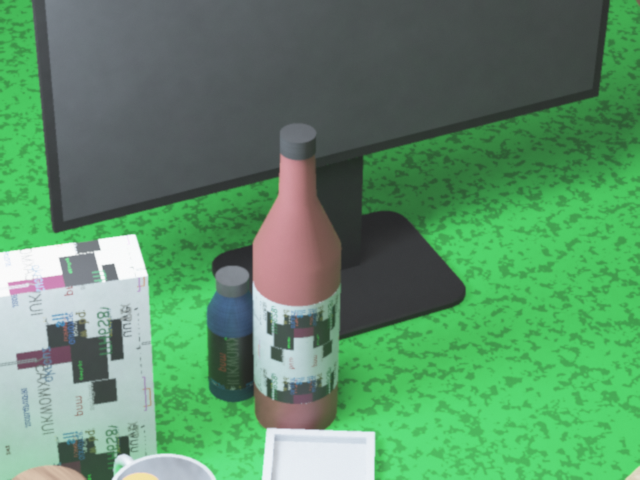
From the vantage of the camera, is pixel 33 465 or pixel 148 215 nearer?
pixel 33 465

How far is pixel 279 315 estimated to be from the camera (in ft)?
5.154

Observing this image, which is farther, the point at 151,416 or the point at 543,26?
the point at 543,26

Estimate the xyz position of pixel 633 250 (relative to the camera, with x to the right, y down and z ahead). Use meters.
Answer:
(0.323, 0.011, 1.888)

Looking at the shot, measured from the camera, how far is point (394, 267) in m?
1.842

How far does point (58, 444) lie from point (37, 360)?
96 millimetres

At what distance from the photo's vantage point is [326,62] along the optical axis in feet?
5.486

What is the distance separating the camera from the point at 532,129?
2.073 m

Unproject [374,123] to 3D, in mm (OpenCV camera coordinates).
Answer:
(52, -111, 1737)

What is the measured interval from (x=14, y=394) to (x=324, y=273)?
27.8 centimetres

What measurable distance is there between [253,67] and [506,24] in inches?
10.36

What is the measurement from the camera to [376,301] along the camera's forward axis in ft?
5.895

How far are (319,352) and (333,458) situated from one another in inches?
3.91

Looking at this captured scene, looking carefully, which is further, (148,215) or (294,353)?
(148,215)

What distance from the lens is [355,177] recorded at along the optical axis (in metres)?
1.778

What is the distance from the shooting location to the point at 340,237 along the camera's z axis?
181.2 cm

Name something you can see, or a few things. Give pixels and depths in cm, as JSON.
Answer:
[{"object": "monitor", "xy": [274, 66], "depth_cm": 164.9}]

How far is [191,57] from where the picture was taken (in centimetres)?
160.4
